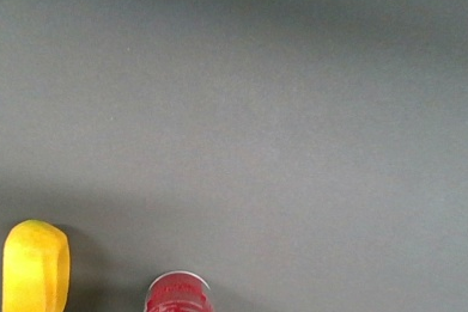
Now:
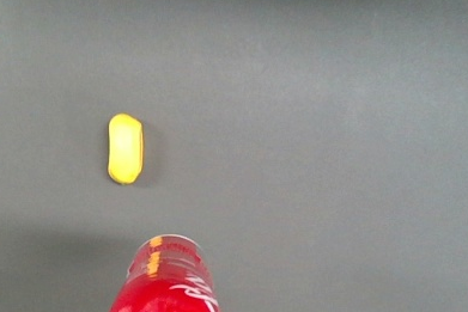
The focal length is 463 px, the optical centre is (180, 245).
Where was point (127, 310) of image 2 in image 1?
moved
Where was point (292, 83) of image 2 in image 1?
[330, 181]
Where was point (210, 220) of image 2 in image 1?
out of view
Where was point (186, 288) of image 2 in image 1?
moved
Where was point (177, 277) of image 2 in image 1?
moved
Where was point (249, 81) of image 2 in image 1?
[258, 174]
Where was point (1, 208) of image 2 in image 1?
out of view
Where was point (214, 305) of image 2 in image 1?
moved
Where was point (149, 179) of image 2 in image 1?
out of view
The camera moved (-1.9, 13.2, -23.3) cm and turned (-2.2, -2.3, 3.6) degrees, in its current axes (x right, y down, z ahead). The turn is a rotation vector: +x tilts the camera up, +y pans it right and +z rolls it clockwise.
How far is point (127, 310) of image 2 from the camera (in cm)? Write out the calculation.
Match in image 1: it moved, so can't triangulate
Depth by eye ≈ 17.5 cm
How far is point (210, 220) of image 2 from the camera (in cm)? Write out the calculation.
Match in image 1: out of view, so can't triangulate
Depth by eye ≈ 60.3 cm
